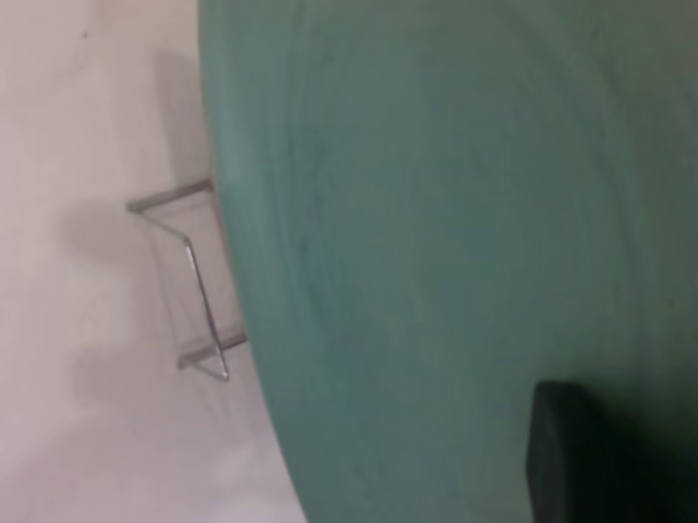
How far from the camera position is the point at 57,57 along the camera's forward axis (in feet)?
1.06

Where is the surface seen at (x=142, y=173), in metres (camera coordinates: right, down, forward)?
(-0.103, -0.048, 0.342)

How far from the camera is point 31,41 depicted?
318 millimetres

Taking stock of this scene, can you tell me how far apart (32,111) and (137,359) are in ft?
0.43

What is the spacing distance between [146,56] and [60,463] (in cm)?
21.0

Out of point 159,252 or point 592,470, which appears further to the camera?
point 159,252

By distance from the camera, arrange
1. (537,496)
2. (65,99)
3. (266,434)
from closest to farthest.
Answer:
1. (537,496)
2. (65,99)
3. (266,434)

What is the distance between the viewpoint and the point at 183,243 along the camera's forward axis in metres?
0.35

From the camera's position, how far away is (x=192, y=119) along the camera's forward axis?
351 millimetres

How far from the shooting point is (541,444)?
4.64 inches

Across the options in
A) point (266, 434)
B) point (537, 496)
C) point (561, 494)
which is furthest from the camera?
point (266, 434)

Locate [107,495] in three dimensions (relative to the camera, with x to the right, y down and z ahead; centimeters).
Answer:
(-12.1, 11.8, 34.5)

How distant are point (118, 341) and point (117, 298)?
2.3cm

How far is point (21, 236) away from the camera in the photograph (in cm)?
32.1

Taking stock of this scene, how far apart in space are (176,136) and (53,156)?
0.06 metres

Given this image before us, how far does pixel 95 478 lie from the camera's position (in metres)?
0.34

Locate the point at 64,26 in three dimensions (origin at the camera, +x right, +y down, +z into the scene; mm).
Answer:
(-134, -117, 324)

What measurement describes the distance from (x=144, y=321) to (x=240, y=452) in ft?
0.30

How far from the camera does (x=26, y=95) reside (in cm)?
31.9

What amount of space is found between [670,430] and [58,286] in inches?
11.44

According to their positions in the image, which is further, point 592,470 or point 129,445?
point 129,445

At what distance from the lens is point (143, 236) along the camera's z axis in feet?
1.13

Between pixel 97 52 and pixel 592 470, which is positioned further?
pixel 97 52
